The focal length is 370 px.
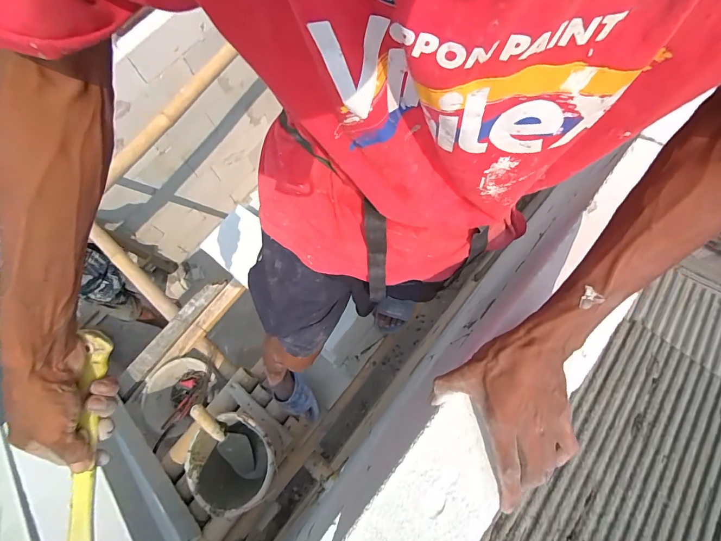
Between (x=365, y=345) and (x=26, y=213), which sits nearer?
(x=26, y=213)

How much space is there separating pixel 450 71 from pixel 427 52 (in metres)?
0.015

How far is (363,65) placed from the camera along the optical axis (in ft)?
0.712

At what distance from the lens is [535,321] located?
1.122 ft

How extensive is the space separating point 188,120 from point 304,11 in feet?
7.559

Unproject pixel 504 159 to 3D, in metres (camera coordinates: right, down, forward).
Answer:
(0.095, -0.074, 0.246)

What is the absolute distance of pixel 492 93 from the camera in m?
0.196

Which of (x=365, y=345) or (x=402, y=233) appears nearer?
(x=402, y=233)

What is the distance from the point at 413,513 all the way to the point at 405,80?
0.372 metres

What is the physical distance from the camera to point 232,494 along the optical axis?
102.1 centimetres

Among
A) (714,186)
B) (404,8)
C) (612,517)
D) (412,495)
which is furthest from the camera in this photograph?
(612,517)

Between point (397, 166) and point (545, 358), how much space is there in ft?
0.718

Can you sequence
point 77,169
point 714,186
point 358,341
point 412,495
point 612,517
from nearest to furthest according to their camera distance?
point 714,186
point 77,169
point 412,495
point 358,341
point 612,517

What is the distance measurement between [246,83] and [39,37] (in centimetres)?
252.6

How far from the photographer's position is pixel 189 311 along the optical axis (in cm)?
134.3

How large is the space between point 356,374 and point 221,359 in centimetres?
50.0

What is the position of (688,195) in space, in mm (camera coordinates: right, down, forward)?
(244, -56, 276)

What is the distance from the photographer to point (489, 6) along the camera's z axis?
0.502 ft

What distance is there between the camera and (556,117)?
0.211 meters

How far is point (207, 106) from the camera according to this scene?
7.206 feet

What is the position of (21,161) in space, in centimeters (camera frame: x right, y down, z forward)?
(-24.9, -8.0, 27.2)

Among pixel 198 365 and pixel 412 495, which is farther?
pixel 198 365

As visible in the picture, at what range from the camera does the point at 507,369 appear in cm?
34.5
